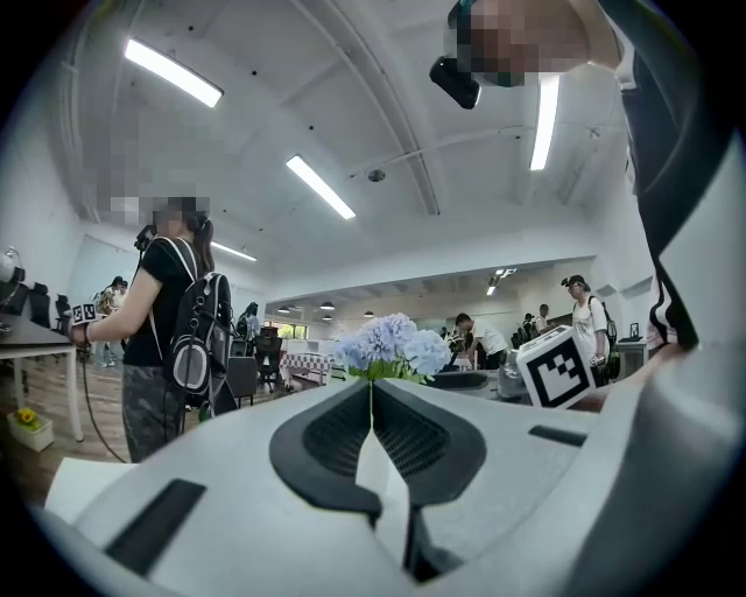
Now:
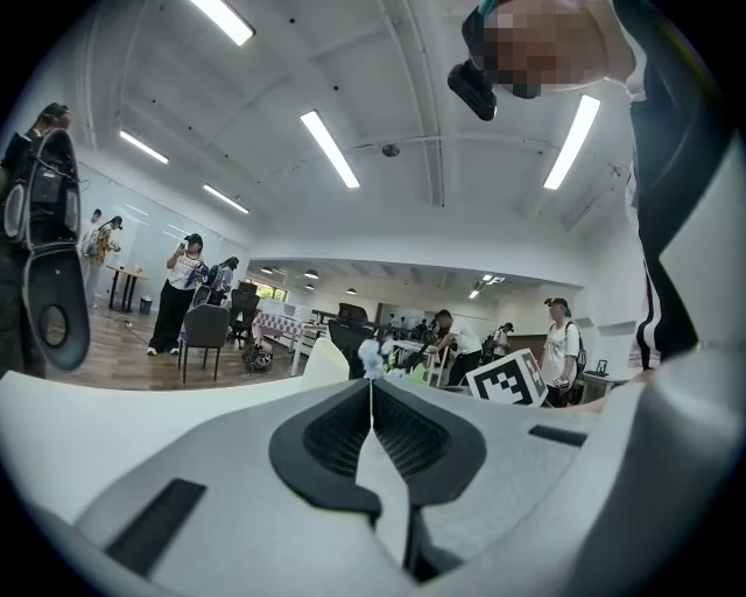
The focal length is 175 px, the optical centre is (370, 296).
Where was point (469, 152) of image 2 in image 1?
[450, 156]
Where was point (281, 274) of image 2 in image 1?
[298, 311]
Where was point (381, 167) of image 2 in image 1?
[371, 192]
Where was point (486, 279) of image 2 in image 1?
[499, 273]
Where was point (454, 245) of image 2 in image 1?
[458, 249]
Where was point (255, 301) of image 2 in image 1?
[279, 343]
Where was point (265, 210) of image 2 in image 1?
[271, 255]
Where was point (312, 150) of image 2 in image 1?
[304, 191]
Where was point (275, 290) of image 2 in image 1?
[295, 328]
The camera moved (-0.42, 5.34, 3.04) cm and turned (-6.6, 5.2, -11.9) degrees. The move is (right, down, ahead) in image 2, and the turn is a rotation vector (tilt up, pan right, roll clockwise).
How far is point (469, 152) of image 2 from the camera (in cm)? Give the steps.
Match in image 1: (450, 156)
Lens distortion: too large to triangulate
Estimated depth ≈ 191.2 cm
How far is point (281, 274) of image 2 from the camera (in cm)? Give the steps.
Match in image 1: (298, 311)
Lens distortion: small
Corrected for the turn = (298, 311) rotated by (6.6, -5.2, 11.9) degrees = (279, 274)
Shift in x = 279 - 281 = -2 px, too small to triangulate
Estimated depth ≈ 585.1 cm
